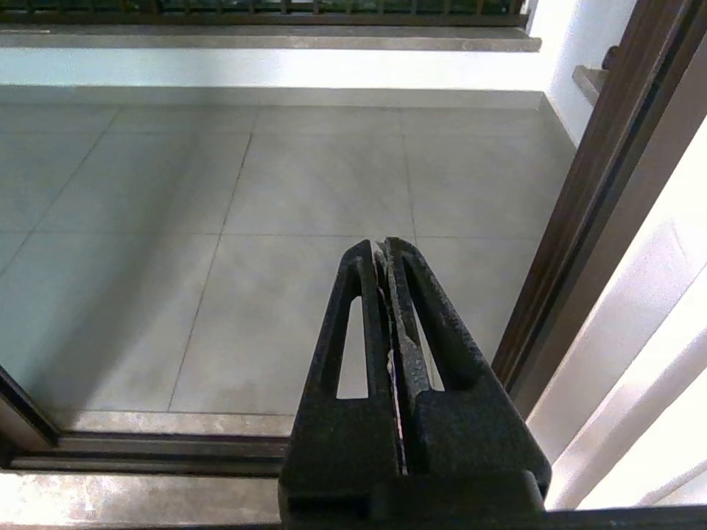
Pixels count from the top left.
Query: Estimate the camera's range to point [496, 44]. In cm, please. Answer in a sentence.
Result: The depth of point [496, 44] is 189.7 centimetres.
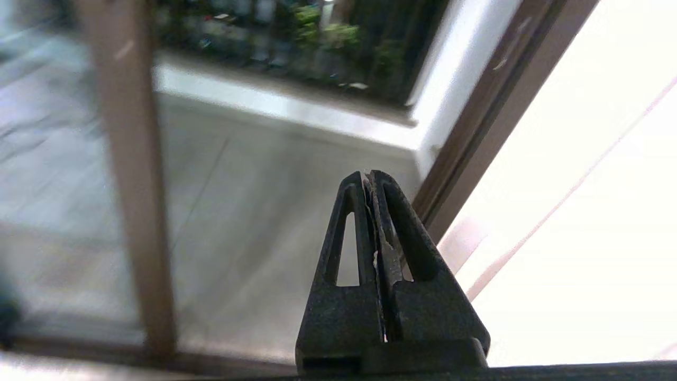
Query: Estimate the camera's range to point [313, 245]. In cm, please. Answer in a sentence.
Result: The depth of point [313, 245] is 160.5 centimetres.
